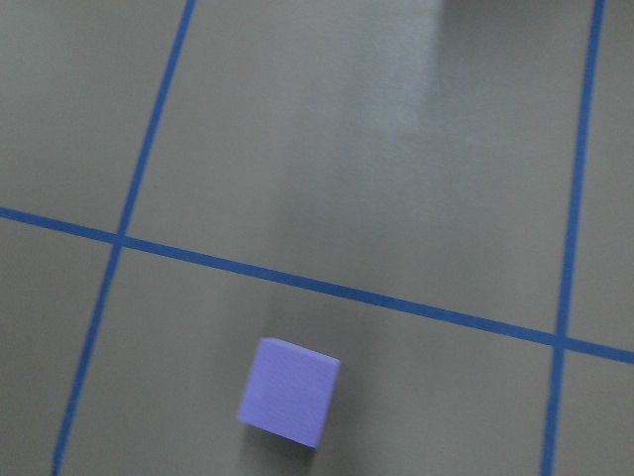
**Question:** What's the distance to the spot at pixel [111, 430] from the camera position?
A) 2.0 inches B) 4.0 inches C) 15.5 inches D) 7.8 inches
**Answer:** C

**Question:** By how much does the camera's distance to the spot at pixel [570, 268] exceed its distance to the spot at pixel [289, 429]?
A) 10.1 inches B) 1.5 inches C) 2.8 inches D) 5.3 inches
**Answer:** C

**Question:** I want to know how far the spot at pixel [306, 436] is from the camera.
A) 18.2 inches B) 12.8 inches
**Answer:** B

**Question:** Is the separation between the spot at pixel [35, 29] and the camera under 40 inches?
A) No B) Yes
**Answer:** B

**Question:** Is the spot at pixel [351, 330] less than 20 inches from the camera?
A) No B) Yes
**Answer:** B

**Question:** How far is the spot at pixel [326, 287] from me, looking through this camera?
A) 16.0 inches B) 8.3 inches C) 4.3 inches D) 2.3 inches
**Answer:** A

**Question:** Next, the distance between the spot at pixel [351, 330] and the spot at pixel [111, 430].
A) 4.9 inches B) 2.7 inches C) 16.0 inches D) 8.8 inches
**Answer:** D

